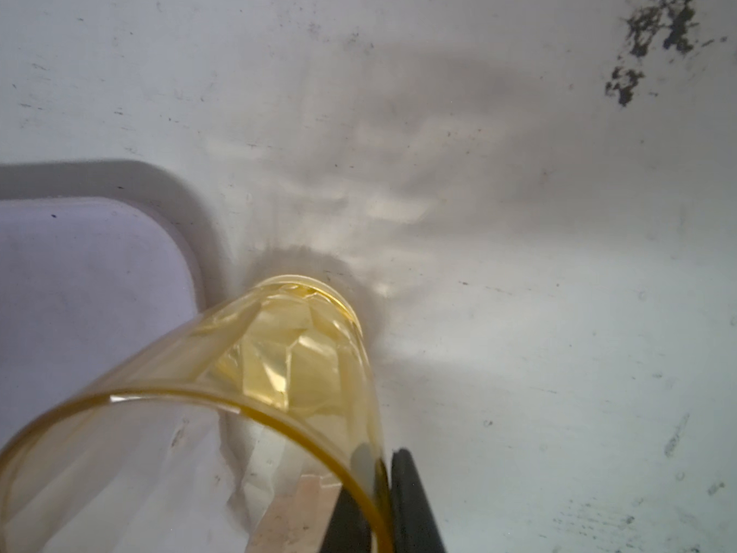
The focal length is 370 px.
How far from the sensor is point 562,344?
0.154 meters

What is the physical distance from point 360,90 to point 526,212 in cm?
7.7

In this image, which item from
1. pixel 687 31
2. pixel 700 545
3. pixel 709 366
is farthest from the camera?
pixel 700 545

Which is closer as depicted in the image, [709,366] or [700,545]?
[709,366]

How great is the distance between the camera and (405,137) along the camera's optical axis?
137 millimetres

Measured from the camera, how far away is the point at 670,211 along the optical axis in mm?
137

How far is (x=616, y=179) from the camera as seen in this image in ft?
0.444

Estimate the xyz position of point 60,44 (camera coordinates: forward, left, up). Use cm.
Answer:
(13.7, 11.5, 8.2)

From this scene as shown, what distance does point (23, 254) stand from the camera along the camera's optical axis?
15.8cm

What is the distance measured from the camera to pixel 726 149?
0.425 feet

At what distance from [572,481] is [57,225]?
24.8cm

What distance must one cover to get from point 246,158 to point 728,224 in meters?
0.189

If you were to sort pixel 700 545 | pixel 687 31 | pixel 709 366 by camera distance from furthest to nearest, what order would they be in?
pixel 700 545, pixel 709 366, pixel 687 31

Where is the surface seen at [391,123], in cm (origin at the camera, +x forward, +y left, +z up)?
(13.6, -0.9, 5.5)

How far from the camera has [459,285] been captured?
15.1 cm

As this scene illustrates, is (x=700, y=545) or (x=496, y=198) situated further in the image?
(x=700, y=545)

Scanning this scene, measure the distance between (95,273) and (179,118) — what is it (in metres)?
0.071

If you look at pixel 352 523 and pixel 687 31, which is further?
pixel 687 31

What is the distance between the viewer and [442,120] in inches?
5.31

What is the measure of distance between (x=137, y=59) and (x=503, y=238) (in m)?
0.154

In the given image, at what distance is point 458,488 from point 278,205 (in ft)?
0.485

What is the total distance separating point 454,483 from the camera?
0.177m

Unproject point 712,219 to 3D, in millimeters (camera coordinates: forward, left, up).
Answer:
(136, -134, 21)
